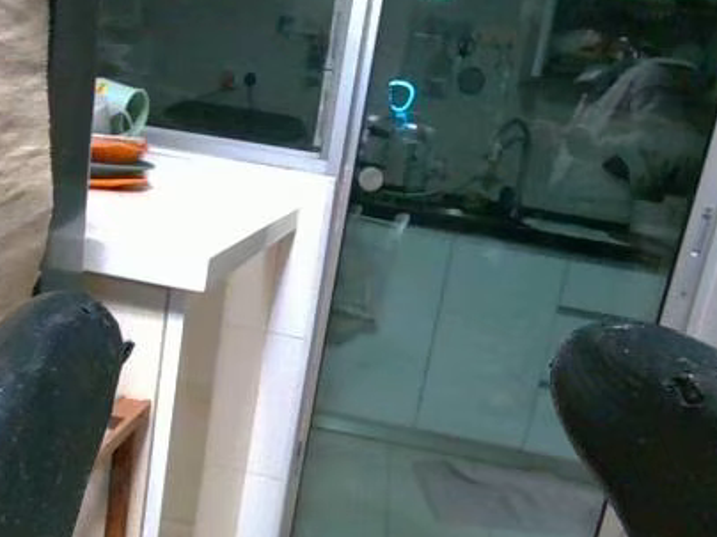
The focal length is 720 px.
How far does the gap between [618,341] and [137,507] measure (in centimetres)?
70.2

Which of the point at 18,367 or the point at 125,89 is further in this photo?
the point at 125,89

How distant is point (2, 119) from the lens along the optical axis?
0.378 m

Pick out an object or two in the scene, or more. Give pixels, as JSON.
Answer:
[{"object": "glass door", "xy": [503, 305]}]

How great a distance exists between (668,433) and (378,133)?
1104 mm

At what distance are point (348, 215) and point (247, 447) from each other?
0.404m

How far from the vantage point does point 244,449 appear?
42.45 inches

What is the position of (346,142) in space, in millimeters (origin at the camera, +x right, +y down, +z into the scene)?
(-22, -186, 1078)

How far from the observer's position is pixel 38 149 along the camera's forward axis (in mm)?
418

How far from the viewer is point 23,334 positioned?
7.1cm

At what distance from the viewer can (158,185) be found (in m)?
0.947

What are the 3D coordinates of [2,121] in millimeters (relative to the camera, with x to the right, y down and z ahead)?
(-196, -81, 378)

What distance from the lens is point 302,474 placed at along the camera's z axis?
128.6cm

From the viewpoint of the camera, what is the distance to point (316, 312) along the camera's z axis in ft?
3.760

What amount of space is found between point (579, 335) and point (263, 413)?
1065 millimetres

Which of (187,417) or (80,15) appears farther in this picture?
(187,417)

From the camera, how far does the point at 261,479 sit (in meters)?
1.149

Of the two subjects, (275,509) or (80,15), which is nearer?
(80,15)
